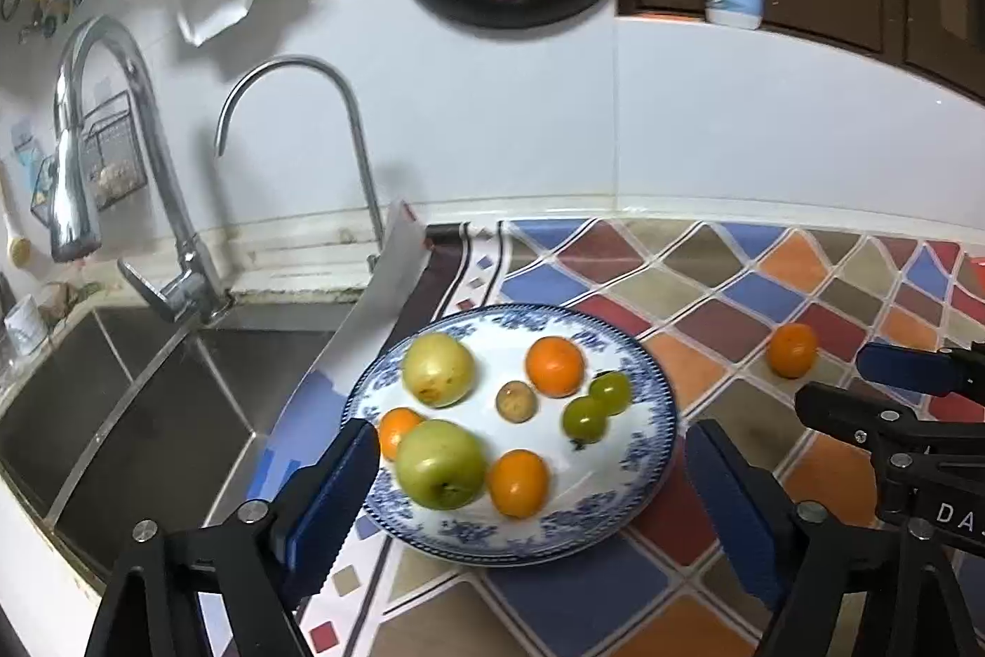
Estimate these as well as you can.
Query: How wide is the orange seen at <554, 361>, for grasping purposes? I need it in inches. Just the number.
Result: 1.5
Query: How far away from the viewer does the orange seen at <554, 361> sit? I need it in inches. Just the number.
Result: 10.7
